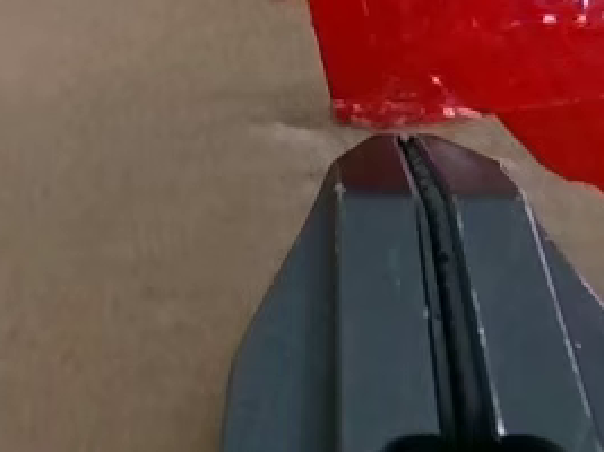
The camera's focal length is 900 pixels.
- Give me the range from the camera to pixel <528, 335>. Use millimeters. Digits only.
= 64
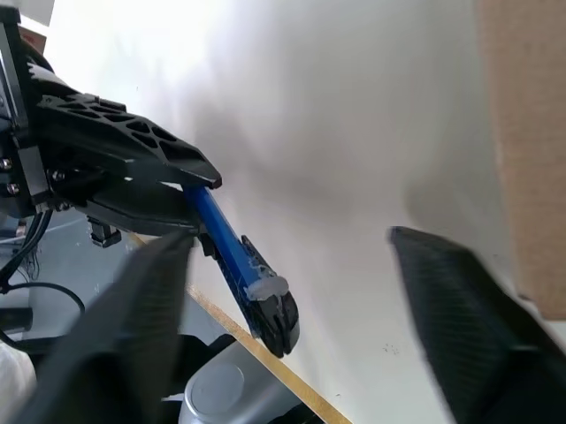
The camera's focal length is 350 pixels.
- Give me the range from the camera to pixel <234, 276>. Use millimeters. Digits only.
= 107
